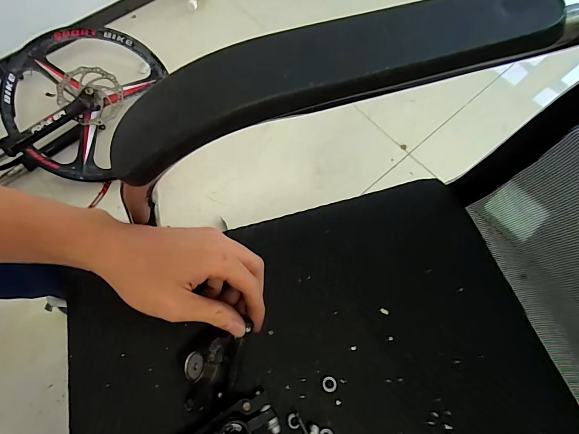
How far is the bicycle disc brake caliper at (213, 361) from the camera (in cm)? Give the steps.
Endpoints: (248, 321), (189, 412)
Physical size ≈ 9.0 cm
Size in pixels = √((248 − 189)² + (412 − 321)²) = 108 px
Focal length ≈ 340 px
Distance = focal length × physical size ÷ size in pixels = 340 × 9.0 ÷ 108 = 28.3 cm
